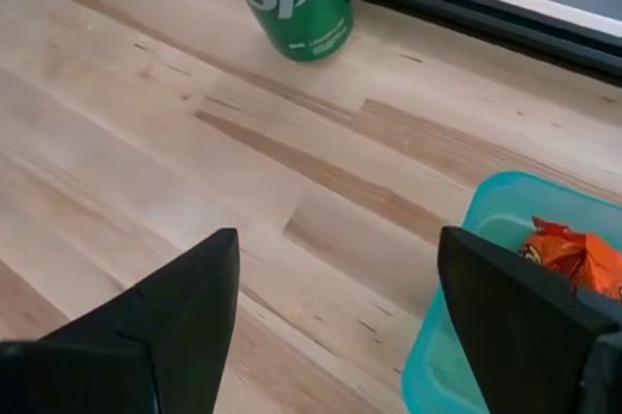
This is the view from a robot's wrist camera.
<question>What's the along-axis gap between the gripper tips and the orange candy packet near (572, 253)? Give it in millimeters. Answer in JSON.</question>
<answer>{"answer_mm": 109}</answer>
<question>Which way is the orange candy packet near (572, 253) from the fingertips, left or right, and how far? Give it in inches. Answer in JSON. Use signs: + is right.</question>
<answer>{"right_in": 5.1}</answer>
